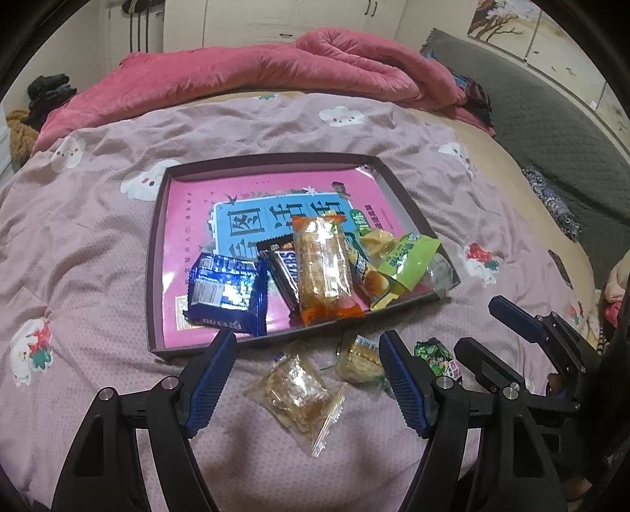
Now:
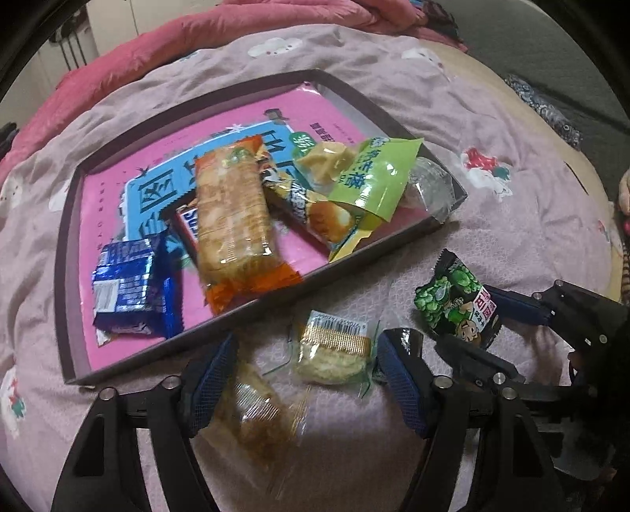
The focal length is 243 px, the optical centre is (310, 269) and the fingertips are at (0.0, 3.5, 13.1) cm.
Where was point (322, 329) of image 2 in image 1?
[363, 347]
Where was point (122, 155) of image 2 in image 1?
[209, 176]
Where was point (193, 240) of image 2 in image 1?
[287, 273]
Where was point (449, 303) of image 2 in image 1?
[433, 360]
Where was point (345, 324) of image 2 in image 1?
[376, 346]
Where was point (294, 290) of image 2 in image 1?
[352, 321]
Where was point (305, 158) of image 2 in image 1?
[365, 237]
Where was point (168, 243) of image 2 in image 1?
[262, 269]
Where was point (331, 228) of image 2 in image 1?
[377, 289]
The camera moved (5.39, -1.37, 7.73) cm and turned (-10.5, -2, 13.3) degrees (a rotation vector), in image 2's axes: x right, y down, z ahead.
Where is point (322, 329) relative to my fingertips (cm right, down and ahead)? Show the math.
Same point in image 1: (363, 347)
Lens distortion: too large to triangulate
Depth ≈ 11.9 cm
Right of the camera = (x − centre x) × depth / focal length = (322 − 310) × 11.9 / 243 = 0.6 cm
Down from the camera = (y − centre y) × depth / focal length = (329 − 269) × 11.9 / 243 = 2.9 cm
From the fingertips = (right, down, depth) − fingertips = (0.6, 2.9, 11.9) − (0.0, 3.5, 13.1) = (0.6, -0.6, -1.2) cm
Is that point where the fingertips would close? yes
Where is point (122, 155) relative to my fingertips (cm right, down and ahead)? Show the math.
Same point in image 1: (209, 176)
Lens distortion: too large to triangulate
Depth ≈ 18.3 cm
Right of the camera ≈ -20.4 cm
Down from the camera ≈ -12.4 cm
From the fingertips = (right, down, depth) − fingertips = (-20.4, -12.4, 18.3) − (0.0, 3.5, 13.1) = (-20.4, -15.9, 5.2) cm
Is that point where the fingertips would close? no
